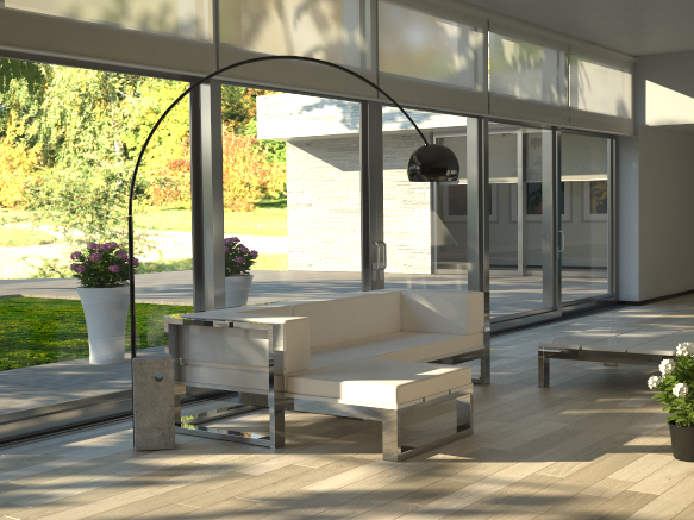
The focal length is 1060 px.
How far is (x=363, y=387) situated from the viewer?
519cm

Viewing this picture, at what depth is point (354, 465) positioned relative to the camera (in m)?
5.03

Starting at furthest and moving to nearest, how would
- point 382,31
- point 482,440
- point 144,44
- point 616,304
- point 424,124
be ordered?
1. point 616,304
2. point 424,124
3. point 382,31
4. point 144,44
5. point 482,440

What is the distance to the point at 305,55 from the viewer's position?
7.52 meters

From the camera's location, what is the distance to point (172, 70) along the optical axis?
21.0ft

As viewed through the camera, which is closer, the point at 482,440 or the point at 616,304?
the point at 482,440

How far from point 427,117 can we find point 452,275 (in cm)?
144

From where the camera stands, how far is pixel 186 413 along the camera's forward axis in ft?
21.0

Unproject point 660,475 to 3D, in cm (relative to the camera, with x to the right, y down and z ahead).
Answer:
(142, 98, 480)

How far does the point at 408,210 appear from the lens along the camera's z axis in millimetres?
8842

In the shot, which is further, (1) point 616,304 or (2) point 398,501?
(1) point 616,304

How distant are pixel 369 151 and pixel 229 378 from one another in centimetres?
308

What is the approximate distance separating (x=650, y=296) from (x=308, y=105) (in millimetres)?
7251

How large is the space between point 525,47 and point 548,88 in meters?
0.65

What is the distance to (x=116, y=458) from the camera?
523 centimetres

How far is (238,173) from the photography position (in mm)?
7048

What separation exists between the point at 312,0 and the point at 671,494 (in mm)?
4515

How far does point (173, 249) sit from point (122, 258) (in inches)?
17.3

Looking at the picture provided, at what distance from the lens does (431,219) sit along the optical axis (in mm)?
9152

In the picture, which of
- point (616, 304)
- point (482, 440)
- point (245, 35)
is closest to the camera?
point (482, 440)

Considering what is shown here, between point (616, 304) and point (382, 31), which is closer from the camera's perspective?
point (382, 31)

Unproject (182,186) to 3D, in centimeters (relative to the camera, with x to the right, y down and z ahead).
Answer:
(-105, -47, 674)

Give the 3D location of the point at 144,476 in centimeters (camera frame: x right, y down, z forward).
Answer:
(-94, 100, 486)
